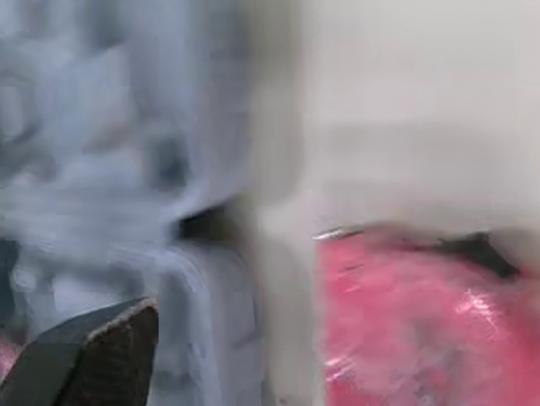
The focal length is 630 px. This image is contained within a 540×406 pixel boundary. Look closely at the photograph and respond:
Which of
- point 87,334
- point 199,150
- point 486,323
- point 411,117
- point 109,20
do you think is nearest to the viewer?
point 87,334

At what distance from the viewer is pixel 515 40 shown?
0.397 feet

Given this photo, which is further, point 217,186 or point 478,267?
point 217,186

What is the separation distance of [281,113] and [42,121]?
127 mm

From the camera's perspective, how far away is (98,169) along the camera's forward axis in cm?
21.2

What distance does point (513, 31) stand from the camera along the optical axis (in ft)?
0.397

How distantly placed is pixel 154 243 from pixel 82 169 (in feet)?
0.176

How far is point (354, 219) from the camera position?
15.4 centimetres

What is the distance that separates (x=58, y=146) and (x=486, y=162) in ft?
0.558

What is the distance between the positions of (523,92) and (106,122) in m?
0.135

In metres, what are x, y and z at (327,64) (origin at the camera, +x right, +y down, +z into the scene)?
(0.014, -0.033, 0.154)

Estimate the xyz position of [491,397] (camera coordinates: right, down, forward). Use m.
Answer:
(0.043, 0.038, 0.119)

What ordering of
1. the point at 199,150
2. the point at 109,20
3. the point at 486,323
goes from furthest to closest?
the point at 109,20 → the point at 199,150 → the point at 486,323

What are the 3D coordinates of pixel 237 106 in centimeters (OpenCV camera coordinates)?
(-0.8, -2.4, 16.6)

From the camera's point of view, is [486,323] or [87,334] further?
[486,323]

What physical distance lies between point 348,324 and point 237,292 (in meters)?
0.039

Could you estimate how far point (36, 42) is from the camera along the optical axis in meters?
0.243

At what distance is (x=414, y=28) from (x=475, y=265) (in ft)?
0.170

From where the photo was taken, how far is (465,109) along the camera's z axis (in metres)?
0.130

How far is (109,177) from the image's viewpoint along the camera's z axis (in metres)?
0.207

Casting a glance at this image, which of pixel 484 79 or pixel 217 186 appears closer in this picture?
pixel 484 79

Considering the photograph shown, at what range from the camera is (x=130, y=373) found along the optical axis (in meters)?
0.087

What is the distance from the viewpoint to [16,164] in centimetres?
27.3
